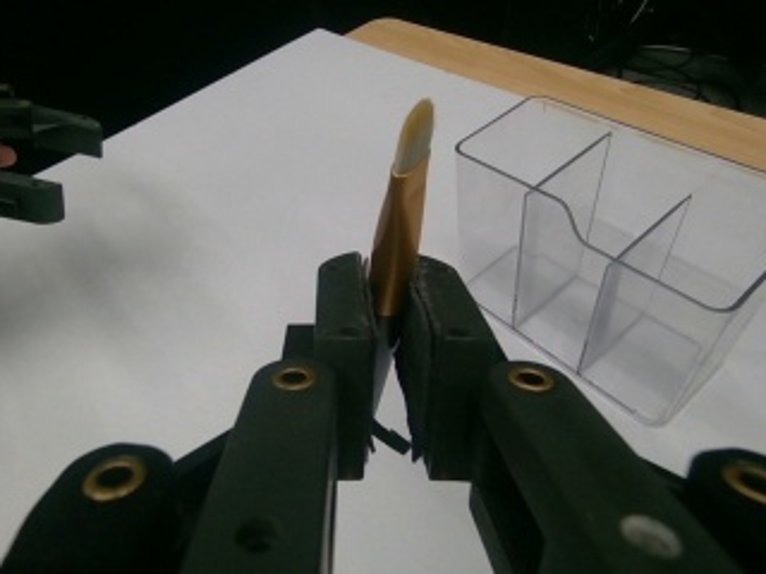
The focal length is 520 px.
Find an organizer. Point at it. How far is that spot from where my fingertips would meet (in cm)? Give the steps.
Where the fingertips would meet: at (382, 326), depth ≈ 11.2 cm
Organizer: at (590, 187), depth ≈ 25.0 cm
Ahead = object depth - fingertip depth = 25.0 - 11.2 = 13.8 cm
Right of the fingertips ≈ 11.2 cm
Down from the fingertips ≈ -5.7 cm
Distance = sqrt(ahead^2 + right^2 + down^2) = sqrt(13.8^2 + 11.2^2 + (-5.7)^2) = 18.7 cm
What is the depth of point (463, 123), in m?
0.429
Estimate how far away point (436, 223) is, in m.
0.355
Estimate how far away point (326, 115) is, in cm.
47.4
